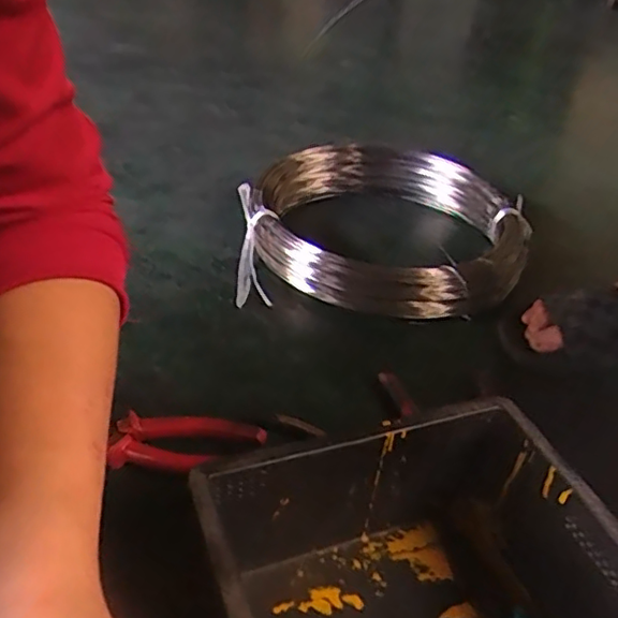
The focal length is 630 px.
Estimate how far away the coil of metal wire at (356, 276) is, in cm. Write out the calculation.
Edges: (243, 215), (531, 237)
Actual span: about 40.7 cm
Span in pixels = sqrt((531 - 243)^2 + (237 - 215)^2) = 289 px
Distance from the camera = focal length * actual span / span in pixels = 630 * 40.7 / 289 = 88.7 cm
